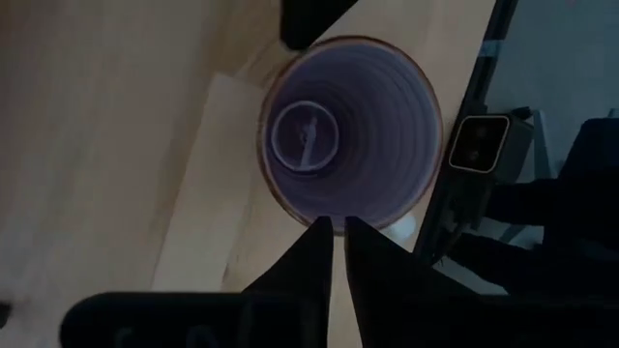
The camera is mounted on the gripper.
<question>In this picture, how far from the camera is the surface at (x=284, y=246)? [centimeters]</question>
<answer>Around 25.9 cm</answer>
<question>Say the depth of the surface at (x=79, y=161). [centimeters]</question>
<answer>Around 20.4 cm</answer>
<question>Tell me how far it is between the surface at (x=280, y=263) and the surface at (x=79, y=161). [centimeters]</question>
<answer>Around 20.0 cm</answer>
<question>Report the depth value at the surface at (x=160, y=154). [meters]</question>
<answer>Around 0.219 m</answer>
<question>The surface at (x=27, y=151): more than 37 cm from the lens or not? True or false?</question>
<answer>False</answer>
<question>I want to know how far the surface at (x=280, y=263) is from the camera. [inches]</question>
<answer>Around 2.7 in</answer>
